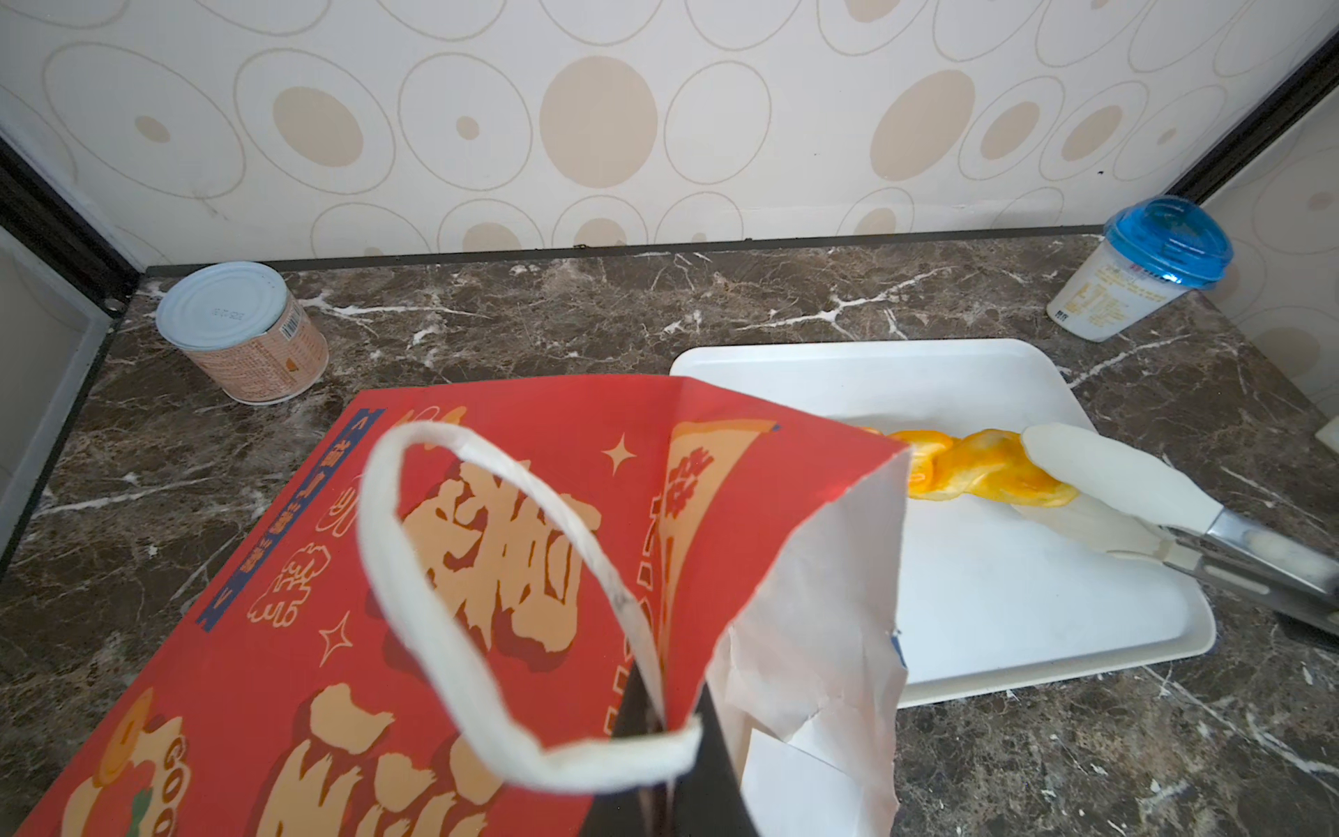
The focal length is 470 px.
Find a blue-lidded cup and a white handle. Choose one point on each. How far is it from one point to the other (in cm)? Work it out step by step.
Blue-lidded cup: pixel (1164, 251), depth ≈ 41.5 cm
White handle: pixel (588, 765), depth ≈ 6.6 cm
Offset across the image ≈ 49.2 cm
Depth offset = 41.5 − 6.6 = 34.9 cm
Total distance = √(offset across the image² + depth offset²) = √(49.2² + 34.9²) = 60.3 cm
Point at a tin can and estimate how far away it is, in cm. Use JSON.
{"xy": [230, 315], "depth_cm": 31.6}
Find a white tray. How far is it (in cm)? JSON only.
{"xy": [1020, 608], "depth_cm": 33.9}
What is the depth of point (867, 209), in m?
0.55
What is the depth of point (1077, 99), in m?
0.50
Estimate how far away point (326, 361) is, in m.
0.38
